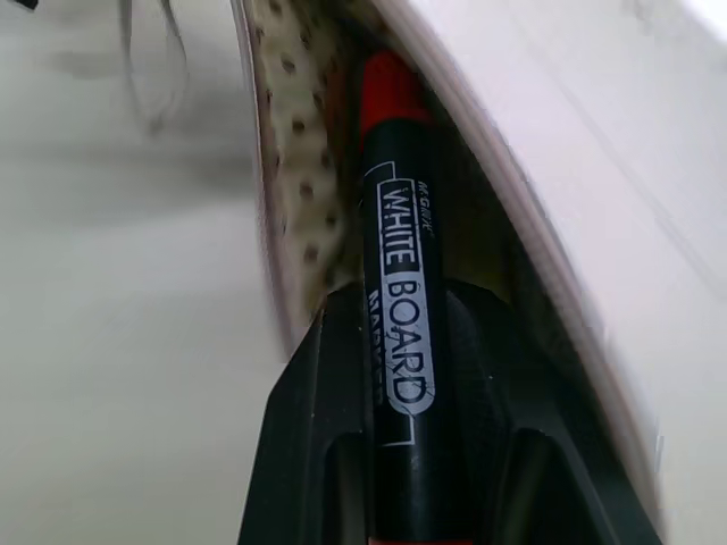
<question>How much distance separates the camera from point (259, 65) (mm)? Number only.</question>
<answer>97</answer>
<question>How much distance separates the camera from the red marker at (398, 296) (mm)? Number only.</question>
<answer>80</answer>
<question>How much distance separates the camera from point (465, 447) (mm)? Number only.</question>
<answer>66</answer>
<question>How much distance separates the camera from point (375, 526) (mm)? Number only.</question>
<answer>66</answer>
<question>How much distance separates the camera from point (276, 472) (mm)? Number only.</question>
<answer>56</answer>
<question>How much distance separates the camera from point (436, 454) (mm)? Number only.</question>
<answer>68</answer>
